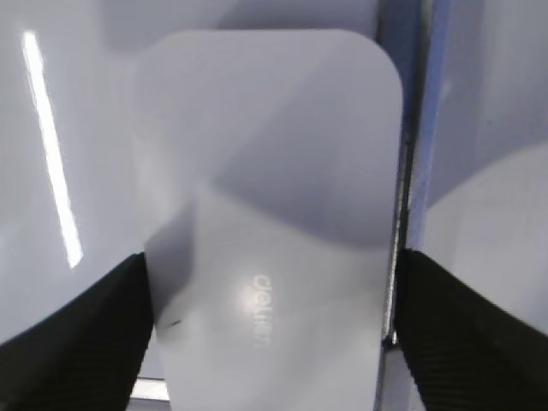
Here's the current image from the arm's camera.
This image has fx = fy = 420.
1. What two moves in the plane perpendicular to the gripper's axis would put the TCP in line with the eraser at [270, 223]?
Roughly 0 centimeters to the left and 2 centimeters up.
